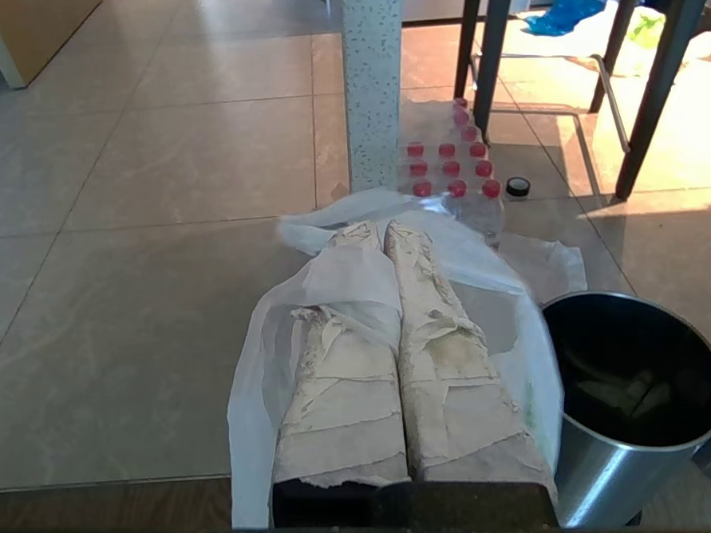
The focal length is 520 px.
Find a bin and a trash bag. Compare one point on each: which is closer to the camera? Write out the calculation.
Bin: at (644, 384), depth ≈ 61.8 cm
Trash bag: at (570, 9), depth ≈ 194.0 cm
Compare the depths: 61.8 < 194.0
Closer to the camera: bin
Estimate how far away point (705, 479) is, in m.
0.740
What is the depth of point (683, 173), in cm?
127.2
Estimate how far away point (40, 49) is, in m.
1.909
